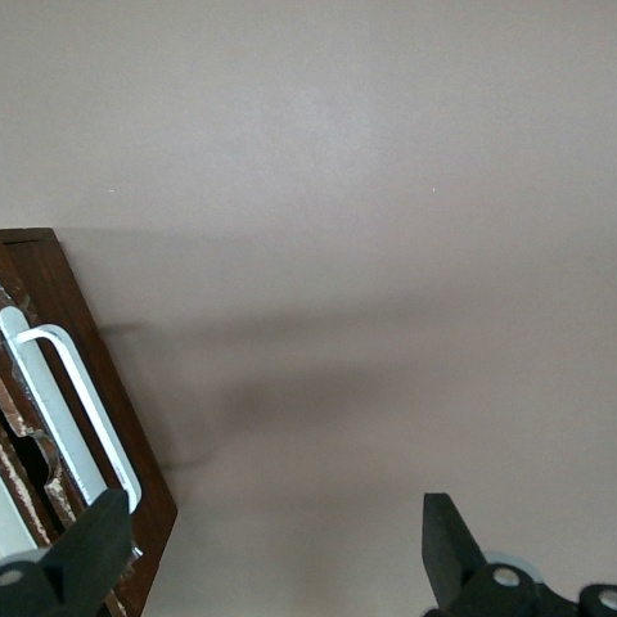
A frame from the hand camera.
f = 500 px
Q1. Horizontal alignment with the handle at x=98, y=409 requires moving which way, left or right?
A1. Left.

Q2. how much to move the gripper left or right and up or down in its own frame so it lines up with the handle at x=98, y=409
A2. Left: 6.0 inches, down: 2.3 inches.

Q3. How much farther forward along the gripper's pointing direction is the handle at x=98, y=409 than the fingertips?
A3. 8.7 inches.

